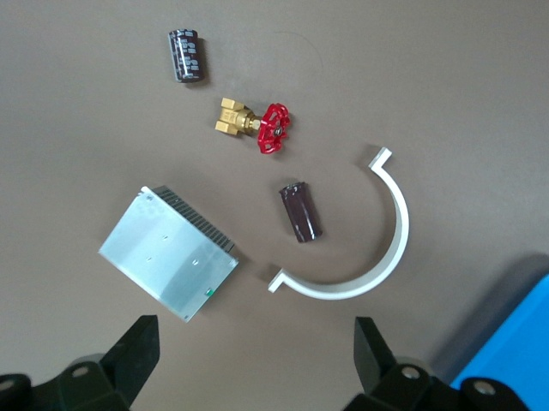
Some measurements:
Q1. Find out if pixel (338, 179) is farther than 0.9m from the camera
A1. no

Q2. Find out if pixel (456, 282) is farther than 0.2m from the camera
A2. yes

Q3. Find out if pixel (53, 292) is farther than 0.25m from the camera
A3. yes

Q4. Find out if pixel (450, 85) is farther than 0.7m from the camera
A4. no

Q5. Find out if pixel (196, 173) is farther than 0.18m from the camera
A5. yes

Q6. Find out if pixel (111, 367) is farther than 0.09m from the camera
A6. yes

